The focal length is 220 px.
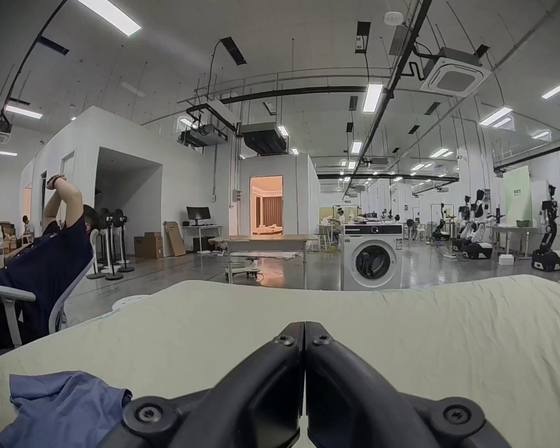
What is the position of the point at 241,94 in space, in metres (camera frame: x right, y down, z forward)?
(-1.335, -4.234, 6.401)

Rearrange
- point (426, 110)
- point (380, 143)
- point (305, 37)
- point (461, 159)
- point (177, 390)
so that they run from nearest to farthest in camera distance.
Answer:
point (177, 390) → point (305, 37) → point (461, 159) → point (426, 110) → point (380, 143)

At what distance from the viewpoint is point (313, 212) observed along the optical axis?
770.1 cm

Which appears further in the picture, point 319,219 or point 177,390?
point 319,219

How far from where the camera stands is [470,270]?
9.412ft

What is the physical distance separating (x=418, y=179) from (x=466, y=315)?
27.879 ft

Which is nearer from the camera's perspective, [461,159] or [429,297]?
[429,297]

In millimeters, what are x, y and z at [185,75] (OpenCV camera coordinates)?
(-3007, -4495, 5422)

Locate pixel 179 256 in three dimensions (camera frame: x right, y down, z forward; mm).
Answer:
(-2634, 826, 5359)

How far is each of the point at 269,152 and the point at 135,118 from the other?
601.6 centimetres

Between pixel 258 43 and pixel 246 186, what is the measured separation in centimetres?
457.3

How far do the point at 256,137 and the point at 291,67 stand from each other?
2.343 metres

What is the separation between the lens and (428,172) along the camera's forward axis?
7.362 m

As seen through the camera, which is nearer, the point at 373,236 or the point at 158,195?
the point at 373,236

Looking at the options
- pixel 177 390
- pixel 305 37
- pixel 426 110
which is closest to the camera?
pixel 177 390

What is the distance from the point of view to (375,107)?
4249 mm

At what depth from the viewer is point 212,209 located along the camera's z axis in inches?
273.01

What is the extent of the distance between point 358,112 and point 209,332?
30.185ft

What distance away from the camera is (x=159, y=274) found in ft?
11.418

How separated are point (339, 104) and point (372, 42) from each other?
3.348m

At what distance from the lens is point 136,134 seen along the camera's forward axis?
4156 mm

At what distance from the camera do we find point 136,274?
3.394 metres

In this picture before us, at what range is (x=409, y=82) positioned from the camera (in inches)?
202.75
